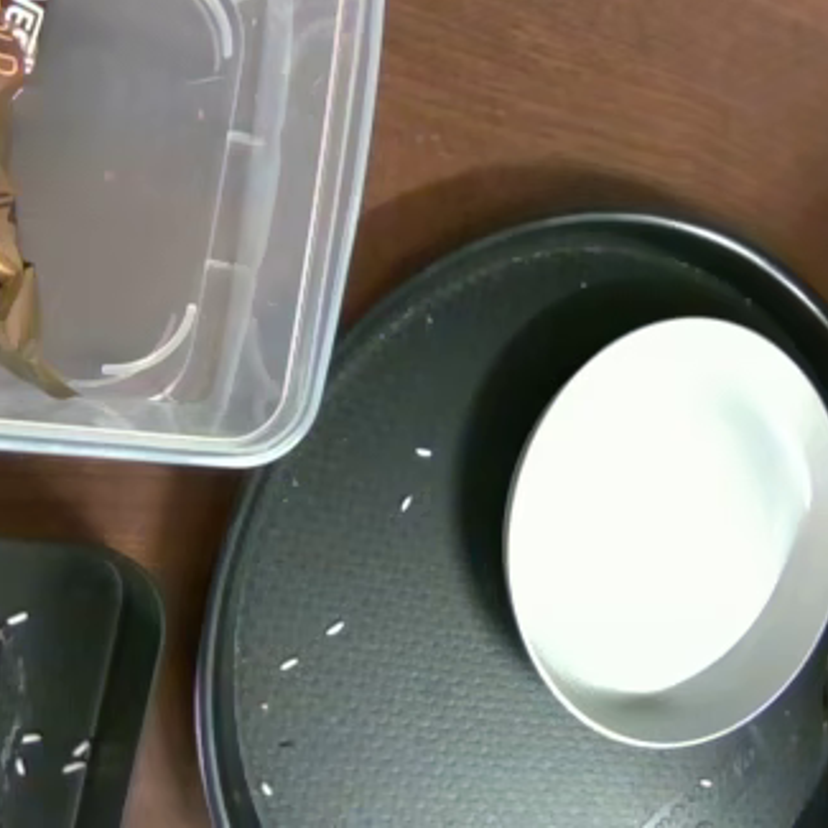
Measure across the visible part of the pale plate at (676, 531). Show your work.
Physical span ≈ 18.7 cm
Edges: (676, 319), (676, 745)
Span in pixels = 745 - 319 = 426 px
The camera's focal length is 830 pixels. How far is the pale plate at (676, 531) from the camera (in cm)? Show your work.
Depth = focal length · physical span / span in pixels = 830 · 18.7 / 426 = 36.4 cm
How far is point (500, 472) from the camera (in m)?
0.345
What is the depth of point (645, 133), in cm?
38.2
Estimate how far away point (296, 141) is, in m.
0.288
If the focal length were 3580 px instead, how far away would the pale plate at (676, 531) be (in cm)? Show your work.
Depth = focal length · physical span / span in pixels = 3580 · 18.7 / 426 = 157.2 cm
